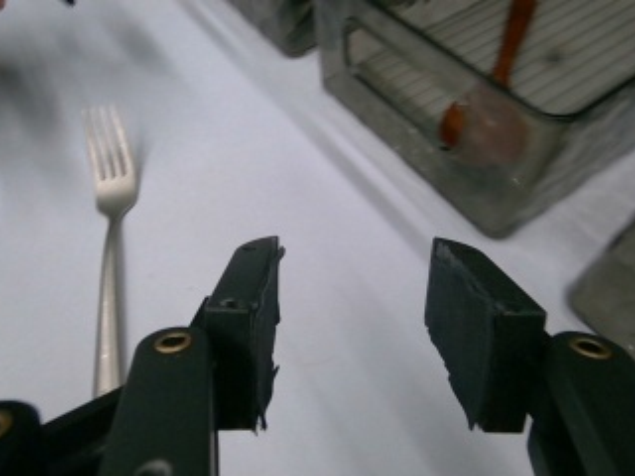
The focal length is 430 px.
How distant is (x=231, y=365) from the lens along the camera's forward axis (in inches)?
2.81

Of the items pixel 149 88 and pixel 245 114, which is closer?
pixel 245 114

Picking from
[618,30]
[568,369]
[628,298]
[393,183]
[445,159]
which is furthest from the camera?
[618,30]

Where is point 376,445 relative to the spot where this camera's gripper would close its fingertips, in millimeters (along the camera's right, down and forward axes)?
(15, 71, 49)

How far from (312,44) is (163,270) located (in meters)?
0.181

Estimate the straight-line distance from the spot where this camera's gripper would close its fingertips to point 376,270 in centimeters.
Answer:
9.1

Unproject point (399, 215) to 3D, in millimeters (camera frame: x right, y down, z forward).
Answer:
(41, -11, 217)

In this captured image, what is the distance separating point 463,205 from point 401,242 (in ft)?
0.114

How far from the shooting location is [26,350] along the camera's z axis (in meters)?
0.194

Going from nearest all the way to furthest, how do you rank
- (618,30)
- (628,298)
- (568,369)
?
1. (568,369)
2. (628,298)
3. (618,30)

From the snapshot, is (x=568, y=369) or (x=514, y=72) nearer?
(x=568, y=369)

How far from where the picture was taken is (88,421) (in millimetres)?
63

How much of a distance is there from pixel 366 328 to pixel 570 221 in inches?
4.43

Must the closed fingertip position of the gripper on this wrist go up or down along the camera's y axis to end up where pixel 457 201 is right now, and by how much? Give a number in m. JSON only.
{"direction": "up", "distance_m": 0.024}

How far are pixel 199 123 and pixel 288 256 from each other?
11.3 centimetres

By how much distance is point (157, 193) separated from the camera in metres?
0.237

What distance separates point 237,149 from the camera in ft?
0.820

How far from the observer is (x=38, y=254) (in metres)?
0.221

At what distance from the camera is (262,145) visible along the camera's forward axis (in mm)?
250

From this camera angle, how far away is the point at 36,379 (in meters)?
0.186

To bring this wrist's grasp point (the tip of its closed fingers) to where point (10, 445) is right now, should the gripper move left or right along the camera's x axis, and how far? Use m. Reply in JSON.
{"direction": "left", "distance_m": 0.044}

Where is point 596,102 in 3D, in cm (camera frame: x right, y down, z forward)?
(9.2, -4.5, 14.3)

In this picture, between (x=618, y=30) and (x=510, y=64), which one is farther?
(x=618, y=30)

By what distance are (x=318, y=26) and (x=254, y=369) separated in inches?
8.39

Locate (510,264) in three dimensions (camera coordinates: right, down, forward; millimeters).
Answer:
(88, 12, 197)

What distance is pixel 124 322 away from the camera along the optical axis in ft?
0.645

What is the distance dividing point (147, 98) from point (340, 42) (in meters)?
0.136
